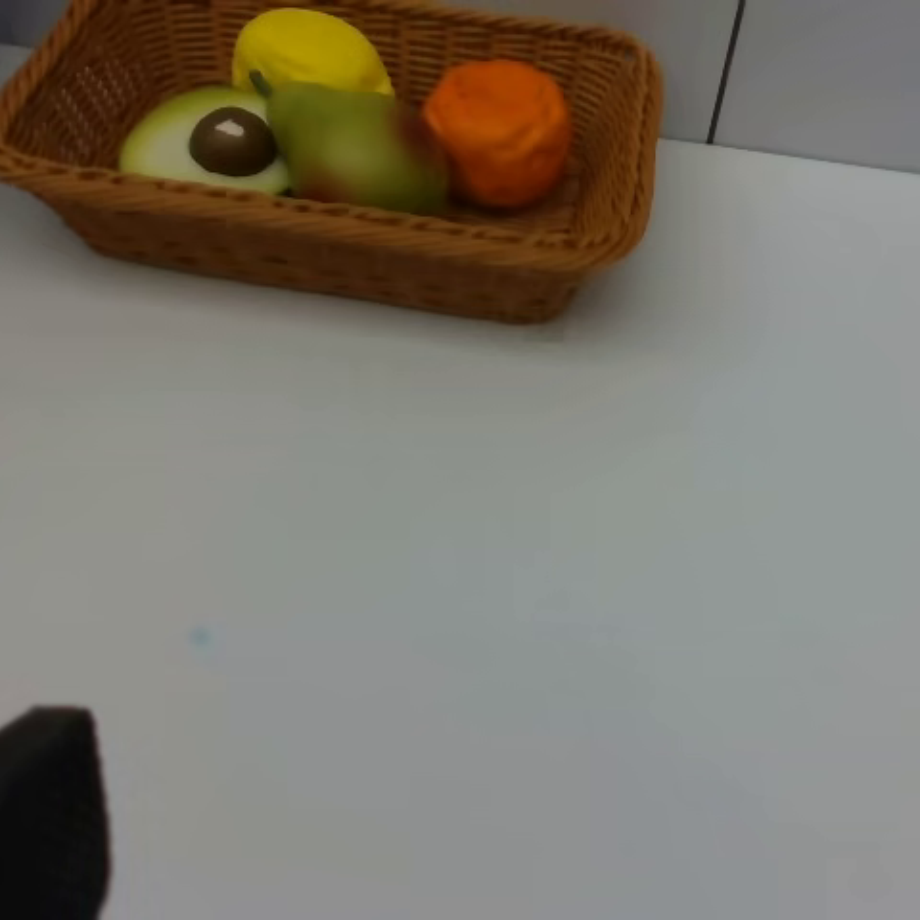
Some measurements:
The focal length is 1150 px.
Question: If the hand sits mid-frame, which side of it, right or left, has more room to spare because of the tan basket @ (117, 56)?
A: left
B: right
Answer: B

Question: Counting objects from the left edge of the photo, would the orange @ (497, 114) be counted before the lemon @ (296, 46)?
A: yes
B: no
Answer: B

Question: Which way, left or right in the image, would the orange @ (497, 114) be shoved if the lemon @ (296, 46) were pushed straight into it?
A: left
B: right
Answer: B

